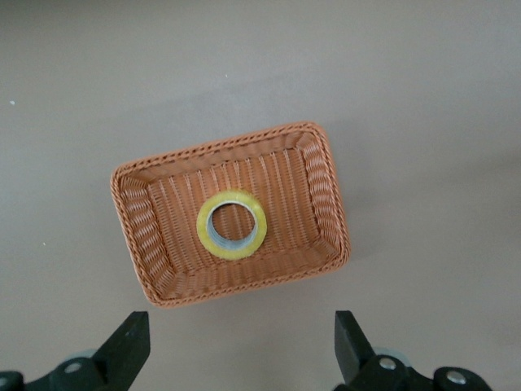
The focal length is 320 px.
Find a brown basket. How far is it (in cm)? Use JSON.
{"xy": [282, 164], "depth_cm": 53.9}
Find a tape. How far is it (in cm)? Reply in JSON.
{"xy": [232, 250], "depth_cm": 50.6}
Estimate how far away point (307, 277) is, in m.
0.51
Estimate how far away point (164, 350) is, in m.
0.59
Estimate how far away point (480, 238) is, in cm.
56.9
